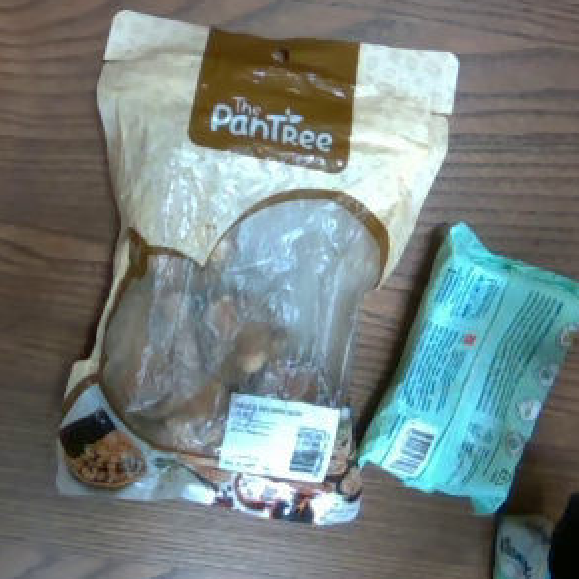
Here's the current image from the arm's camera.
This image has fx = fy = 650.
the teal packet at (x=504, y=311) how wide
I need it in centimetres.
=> 7.1 centimetres
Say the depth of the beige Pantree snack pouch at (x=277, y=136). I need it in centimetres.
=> 28.0 centimetres
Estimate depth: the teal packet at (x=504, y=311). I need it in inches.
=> 11.5 inches
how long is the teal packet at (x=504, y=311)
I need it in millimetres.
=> 116 millimetres
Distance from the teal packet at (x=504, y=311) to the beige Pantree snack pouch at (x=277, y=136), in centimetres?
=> 13.0 centimetres
